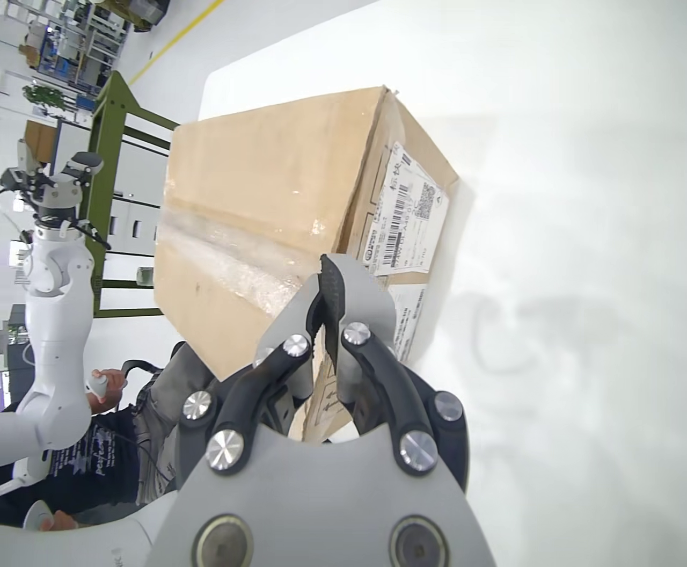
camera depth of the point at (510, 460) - 22.2 centimetres
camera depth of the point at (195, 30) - 212.8 centimetres
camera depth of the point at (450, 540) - 4.2 centimetres
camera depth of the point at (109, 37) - 346.3 centimetres
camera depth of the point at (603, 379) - 18.2 centimetres
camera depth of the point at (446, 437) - 6.1 centimetres
